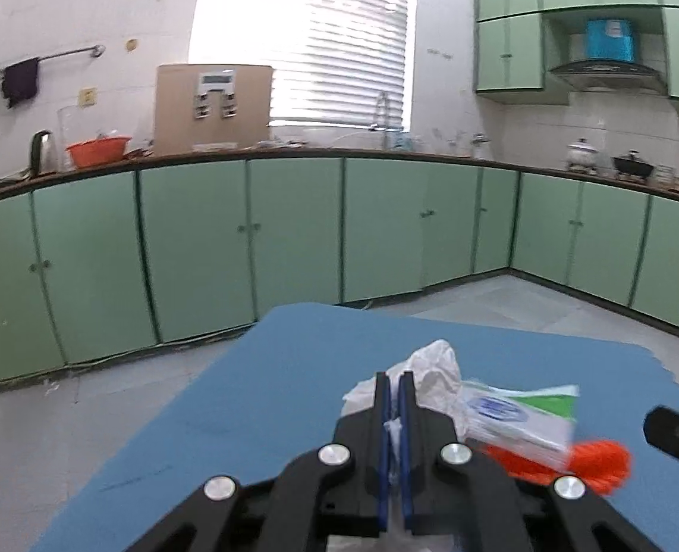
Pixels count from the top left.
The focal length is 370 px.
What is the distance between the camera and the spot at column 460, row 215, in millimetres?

Around 2031 mm

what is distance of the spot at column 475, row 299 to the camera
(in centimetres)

Around 199.7 cm

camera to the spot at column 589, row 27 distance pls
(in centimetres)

Around 166.8 cm

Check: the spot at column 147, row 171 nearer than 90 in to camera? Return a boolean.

True

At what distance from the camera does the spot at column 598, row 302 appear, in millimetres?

Around 1849 mm

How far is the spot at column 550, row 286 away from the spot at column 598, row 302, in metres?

Around 0.371 m

